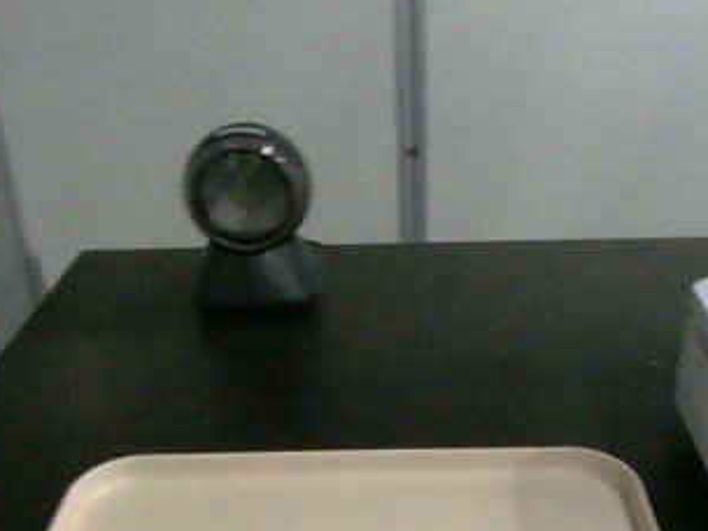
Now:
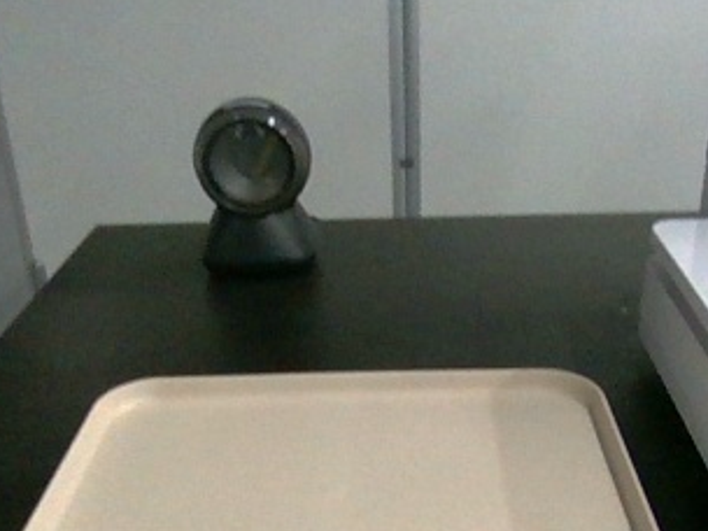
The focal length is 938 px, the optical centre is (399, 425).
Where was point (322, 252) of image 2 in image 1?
[325, 288]
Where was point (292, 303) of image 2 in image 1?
[292, 351]
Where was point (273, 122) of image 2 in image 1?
[269, 150]
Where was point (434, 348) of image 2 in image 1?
[447, 412]
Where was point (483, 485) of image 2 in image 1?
out of view
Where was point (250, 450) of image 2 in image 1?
out of view
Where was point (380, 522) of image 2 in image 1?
out of view
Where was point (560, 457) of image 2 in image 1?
out of view
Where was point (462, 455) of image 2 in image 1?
out of view
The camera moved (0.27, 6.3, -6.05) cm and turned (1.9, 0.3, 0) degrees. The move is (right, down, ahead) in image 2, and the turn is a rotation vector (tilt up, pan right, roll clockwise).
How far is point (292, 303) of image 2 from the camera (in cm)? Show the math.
Same point in image 1: (292, 351)
Lens distortion: small
Corrected for the turn = (292, 351) rotated by (-1.9, -0.3, 0) degrees = (287, 382)
Disparity in y = 382 - 303 = 79 px
Pixels from centre = 382 - 425 = -43 px
Depth = (focal length * move down - pixels from centre * move ahead) / disparity = (938 * 6.3 - (-43) * (-6.05)) / 79 = (5909.4 - 260.15) / 79 = 5649.25 / 79 = 71.5 cm
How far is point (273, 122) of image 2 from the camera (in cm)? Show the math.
Same point in image 1: (269, 150)
Lens distortion: small
Corrected for the turn = (269, 150) rotated by (-1.9, -0.3, 0) degrees = (265, 183)
Disparity in y = 183 - 122 = 61 px
Pixels from centre = 183 - 425 = -242 px
Depth = (focal length * move down - pixels from centre * move ahead) / disparity = (938 * 6.3 - (-242) * (-6.05)) / 61 = (5909.4 - 1464.1) / 61 = 4445.3 / 61 = 72.9 cm
